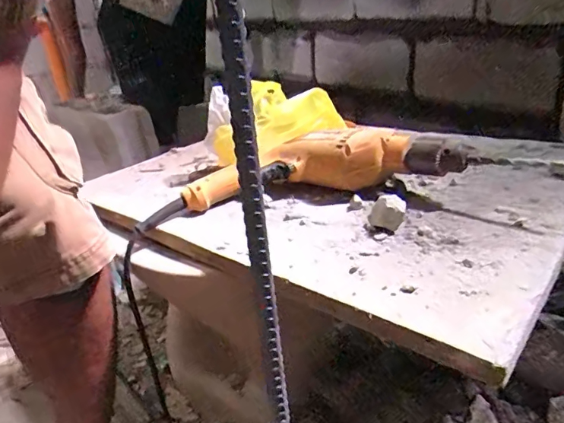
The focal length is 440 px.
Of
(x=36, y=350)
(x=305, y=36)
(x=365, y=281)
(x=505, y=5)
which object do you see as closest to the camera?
(x=365, y=281)

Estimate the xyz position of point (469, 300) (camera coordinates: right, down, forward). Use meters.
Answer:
(0.143, 0.068, 0.339)

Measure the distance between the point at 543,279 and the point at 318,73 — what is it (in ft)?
4.522

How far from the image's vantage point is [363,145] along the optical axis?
0.495 meters

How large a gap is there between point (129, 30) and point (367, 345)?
1.032m

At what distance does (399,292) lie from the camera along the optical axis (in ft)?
1.164

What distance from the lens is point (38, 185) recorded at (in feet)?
1.253

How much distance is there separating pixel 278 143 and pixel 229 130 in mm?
69

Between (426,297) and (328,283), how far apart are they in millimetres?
79

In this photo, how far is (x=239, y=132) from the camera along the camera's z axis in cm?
18.6

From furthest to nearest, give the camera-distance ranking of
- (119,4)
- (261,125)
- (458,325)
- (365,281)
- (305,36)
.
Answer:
1. (305,36)
2. (119,4)
3. (261,125)
4. (365,281)
5. (458,325)

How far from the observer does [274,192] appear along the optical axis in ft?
1.779

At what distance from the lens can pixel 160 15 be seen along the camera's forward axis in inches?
44.24

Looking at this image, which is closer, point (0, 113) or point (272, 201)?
point (0, 113)

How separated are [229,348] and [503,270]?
1.476 ft

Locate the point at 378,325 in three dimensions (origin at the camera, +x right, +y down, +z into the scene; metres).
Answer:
(0.073, 0.085, 0.334)

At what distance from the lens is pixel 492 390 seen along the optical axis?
559mm

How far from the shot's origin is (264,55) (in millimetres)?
1774

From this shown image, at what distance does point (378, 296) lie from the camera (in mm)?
355

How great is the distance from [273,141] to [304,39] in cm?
120.4

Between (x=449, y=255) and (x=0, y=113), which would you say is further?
(x=449, y=255)

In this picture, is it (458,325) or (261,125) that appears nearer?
(458,325)

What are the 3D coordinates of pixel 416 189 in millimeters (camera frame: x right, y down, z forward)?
(162, -27, 537)
